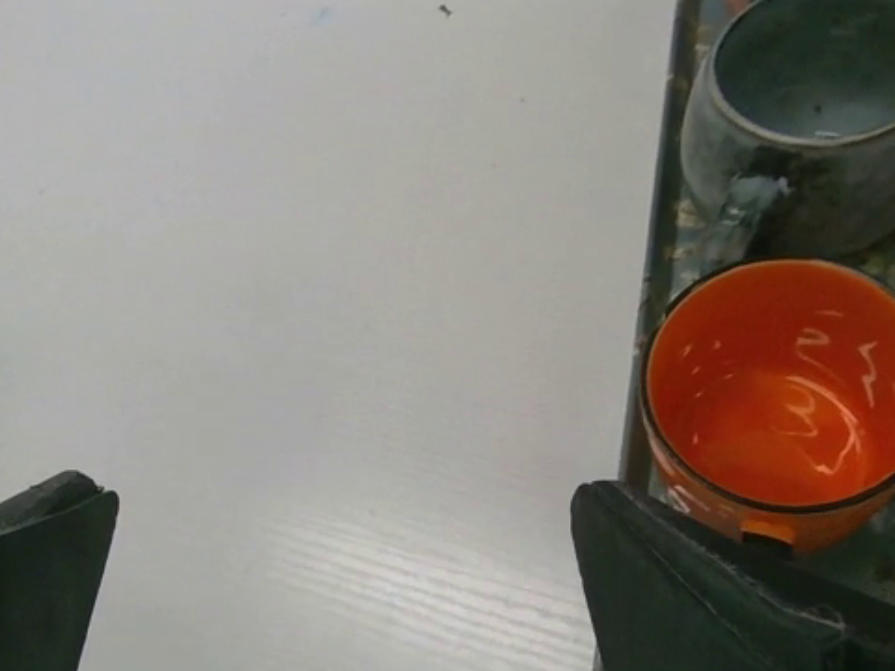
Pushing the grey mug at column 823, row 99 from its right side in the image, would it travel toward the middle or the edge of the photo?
the middle
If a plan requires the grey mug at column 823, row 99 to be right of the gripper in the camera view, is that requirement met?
yes
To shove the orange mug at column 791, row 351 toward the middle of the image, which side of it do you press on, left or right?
right
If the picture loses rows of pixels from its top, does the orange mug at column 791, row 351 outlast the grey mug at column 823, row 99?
yes
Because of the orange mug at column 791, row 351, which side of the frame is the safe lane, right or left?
left
